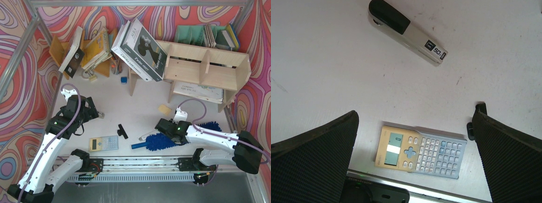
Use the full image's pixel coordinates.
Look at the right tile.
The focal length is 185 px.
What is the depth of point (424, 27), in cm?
33.6
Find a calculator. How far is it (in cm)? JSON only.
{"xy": [421, 151], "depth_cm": 33.5}
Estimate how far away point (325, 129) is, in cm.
10.2
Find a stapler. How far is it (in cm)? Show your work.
Position in the image: (407, 30)
Edge pixels: (369, 6), (443, 59)
Apparent span = √((443 − 369)² + (59 − 6)²) = 91 px
Actual span ≈ 14.2 cm
Distance = focal length × actual span / apparent span = 185 × 14.2 / 91 = 28.9 cm
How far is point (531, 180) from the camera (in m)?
0.07
